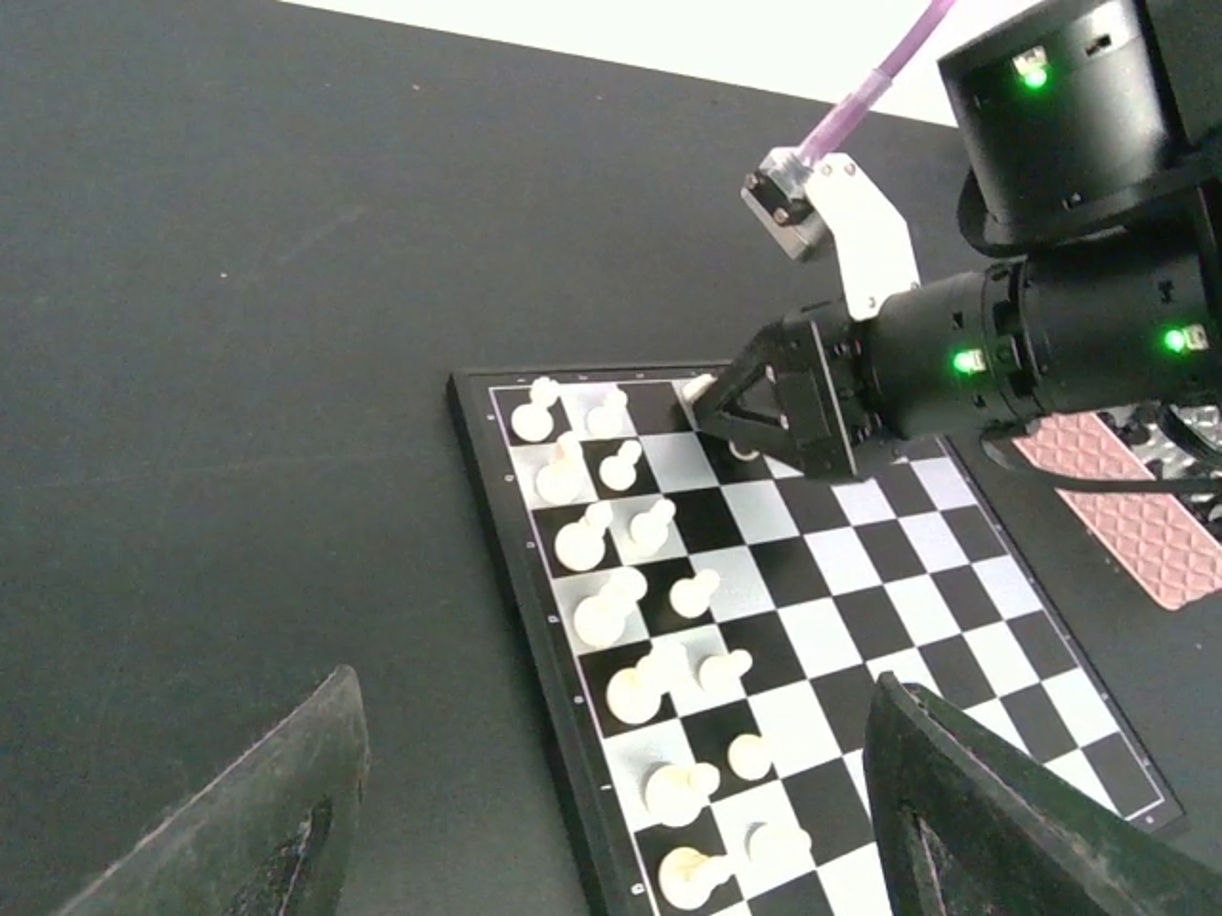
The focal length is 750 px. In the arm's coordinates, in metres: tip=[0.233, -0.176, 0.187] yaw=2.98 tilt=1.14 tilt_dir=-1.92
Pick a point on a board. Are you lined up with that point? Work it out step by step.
Board: pixel (854, 582)
Where the gripper would land if it went straight down: (405, 902)
Error right in the picture ~ 0.178 m
Error up in the picture ~ 0.135 m
Picture right, in the arm's axes = (cos(yaw), sin(yaw)) = (cos(2.98), sin(2.98)) = (-0.987, 0.161)
Picture up, in the arm's axes = (-sin(yaw), cos(yaw)) = (-0.161, -0.987)
Move = error right * picture right + error up * picture up = 0.178 * (-0.987, 0.161) + 0.135 * (-0.161, -0.987) = (-0.197, -0.105) m
Target = tip + move = (0.233, -0.176) + (-0.197, -0.105) = (0.036, -0.281) m
Distance to move = sqrt((-0.197)**2 + (-0.105)**2) = 0.223 m
Lined up (within 0.02 m)? 0.223 >= 0.02, so no
